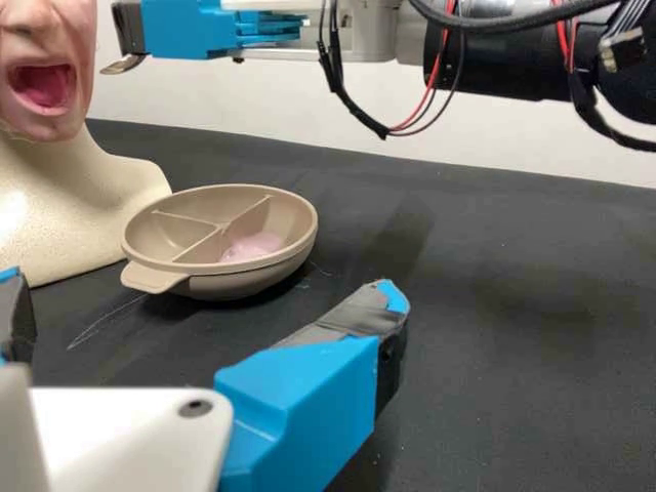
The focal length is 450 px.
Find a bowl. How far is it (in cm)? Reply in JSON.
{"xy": [153, 247], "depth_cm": 42.3}
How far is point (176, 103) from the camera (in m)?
0.764
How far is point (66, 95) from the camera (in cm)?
35.9
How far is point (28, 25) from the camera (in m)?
0.311
